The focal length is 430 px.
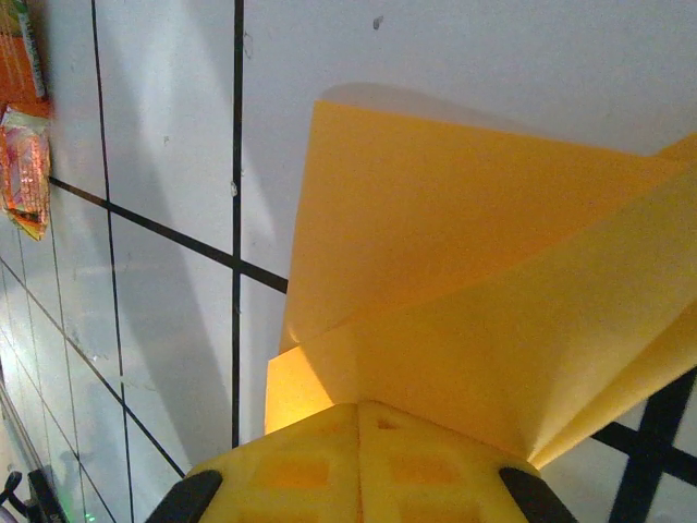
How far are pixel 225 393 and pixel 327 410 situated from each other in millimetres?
65

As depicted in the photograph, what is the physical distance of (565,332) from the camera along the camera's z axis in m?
0.062

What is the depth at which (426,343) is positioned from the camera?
0.079 metres

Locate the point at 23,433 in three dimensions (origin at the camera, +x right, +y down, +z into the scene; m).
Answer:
(-0.367, 0.189, 0.482)

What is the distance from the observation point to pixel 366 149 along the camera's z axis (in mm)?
82

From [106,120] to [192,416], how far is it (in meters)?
0.122

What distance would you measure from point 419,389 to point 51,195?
25.7cm

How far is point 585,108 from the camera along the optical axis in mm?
57

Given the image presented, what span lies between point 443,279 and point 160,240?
0.380ft

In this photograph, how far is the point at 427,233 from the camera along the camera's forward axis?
2.97 inches

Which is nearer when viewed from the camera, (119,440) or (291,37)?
(291,37)

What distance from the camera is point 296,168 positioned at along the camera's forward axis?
9.8cm

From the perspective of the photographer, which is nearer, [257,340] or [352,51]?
[352,51]

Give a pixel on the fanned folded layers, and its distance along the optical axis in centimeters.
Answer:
(467,283), 7.2 centimeters

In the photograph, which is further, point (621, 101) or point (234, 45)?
point (234, 45)

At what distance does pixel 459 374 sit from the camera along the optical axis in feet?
0.246

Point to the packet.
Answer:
(24,163)

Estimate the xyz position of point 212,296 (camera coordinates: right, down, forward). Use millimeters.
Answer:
(-42, 10, 134)

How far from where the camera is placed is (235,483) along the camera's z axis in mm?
61
